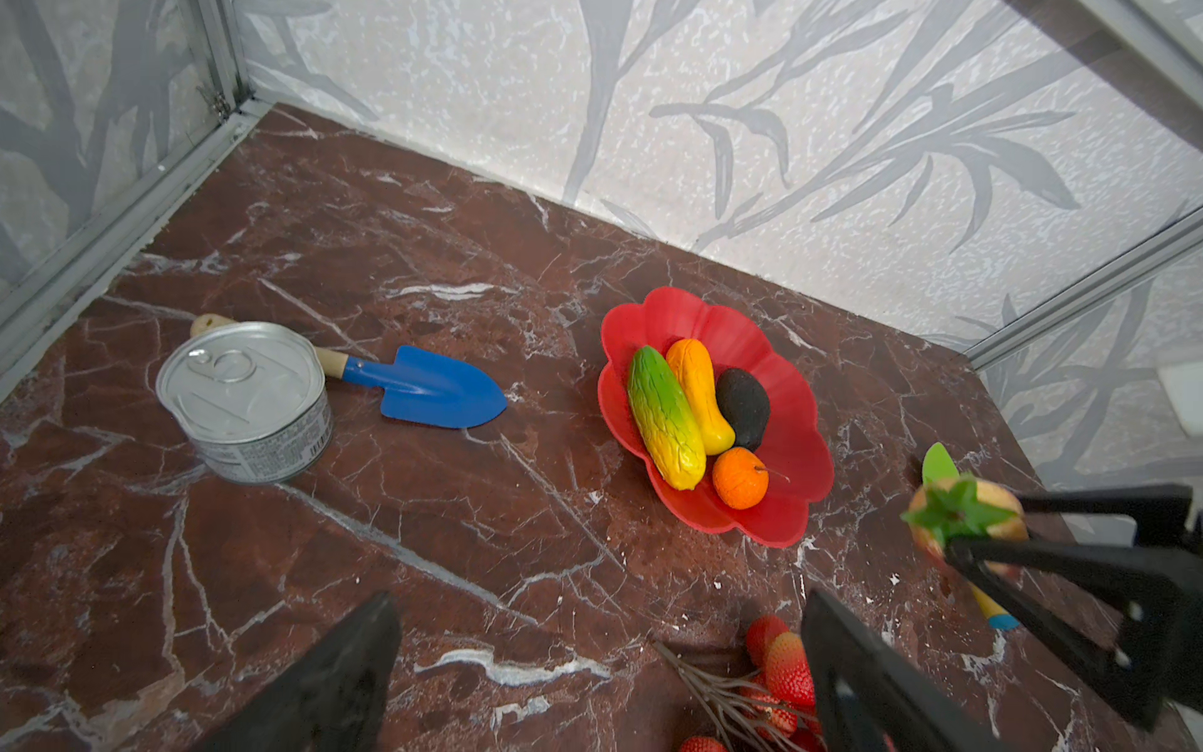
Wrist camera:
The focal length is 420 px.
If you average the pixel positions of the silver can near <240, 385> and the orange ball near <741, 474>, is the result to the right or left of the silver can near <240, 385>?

right

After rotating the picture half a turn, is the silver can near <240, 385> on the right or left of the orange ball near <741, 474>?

right

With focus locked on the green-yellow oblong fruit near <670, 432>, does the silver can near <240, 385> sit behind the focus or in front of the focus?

in front of the focus

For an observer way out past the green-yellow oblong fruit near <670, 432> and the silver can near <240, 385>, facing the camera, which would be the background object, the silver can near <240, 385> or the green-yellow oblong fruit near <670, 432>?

the silver can

